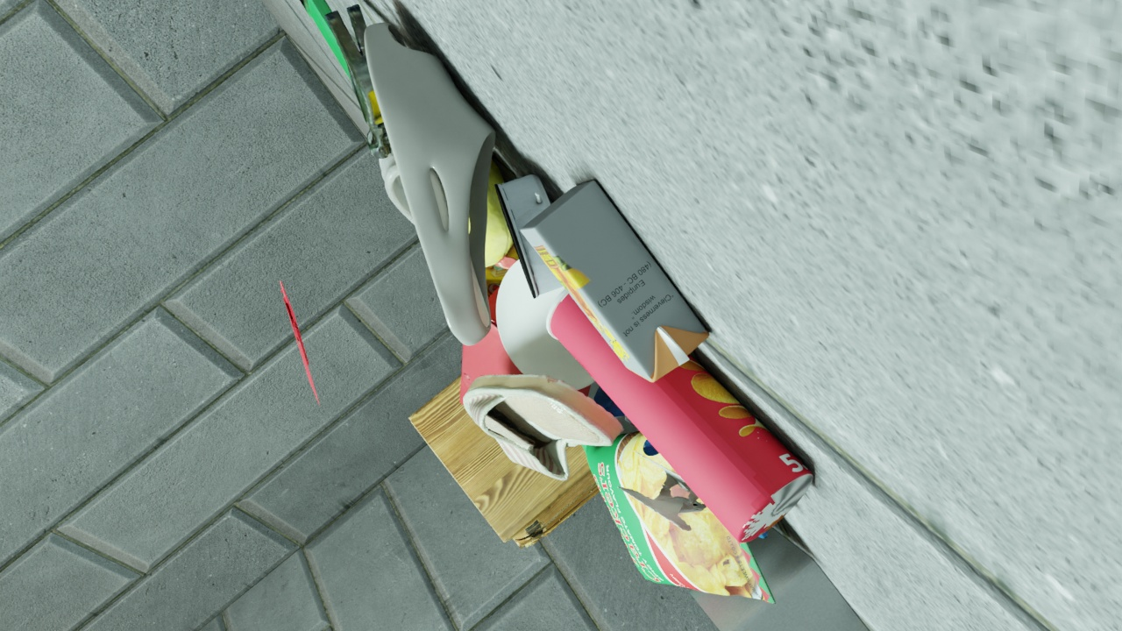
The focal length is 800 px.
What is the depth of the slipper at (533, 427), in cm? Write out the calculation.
Edge pixels: (462, 396), (568, 477)
Physical span across the line of sight: about 12.1 cm
Span in the image = sqrt((568 - 462)^2 + (477 - 396)^2) = 133 px
Distance = focal length * physical span / span in the image = 800 * 12.1 / 133 = 72.8 cm
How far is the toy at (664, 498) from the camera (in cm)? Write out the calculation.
Edge pixels: (593, 386), (704, 508)
Physical span across the line of sight: about 14.1 cm
Span in the image = sqrt((704 - 593)^2 + (508 - 386)^2) = 165 px
Distance = focal length * physical span / span in the image = 800 * 14.1 / 165 = 68.4 cm
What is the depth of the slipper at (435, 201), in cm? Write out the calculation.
Edge pixels: (384, 24), (465, 345)
Physical span across the line of sight: about 27.0 cm
Span in the image = sqrt((465 - 384)^2 + (345 - 24)^2) = 331 px
Distance = focal length * physical span / span in the image = 800 * 27.0 / 331 = 65.3 cm
